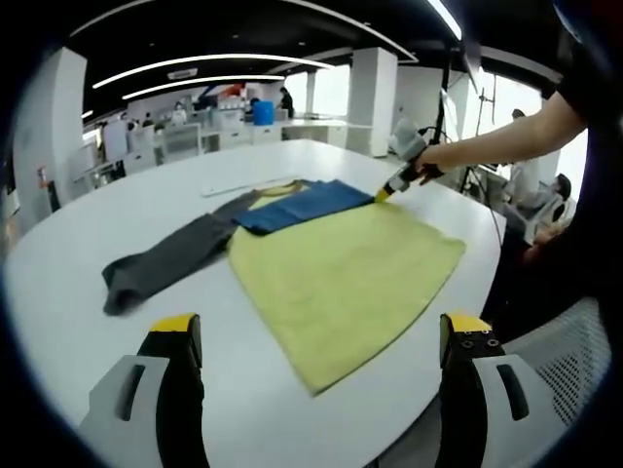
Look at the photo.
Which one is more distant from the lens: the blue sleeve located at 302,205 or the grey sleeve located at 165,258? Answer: blue sleeve
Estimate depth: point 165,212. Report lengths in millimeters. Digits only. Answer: 395
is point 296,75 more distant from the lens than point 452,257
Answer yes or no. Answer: Yes.
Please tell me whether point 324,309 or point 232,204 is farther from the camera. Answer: point 232,204
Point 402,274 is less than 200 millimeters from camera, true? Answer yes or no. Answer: No.
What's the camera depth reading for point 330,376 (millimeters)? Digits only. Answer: 157
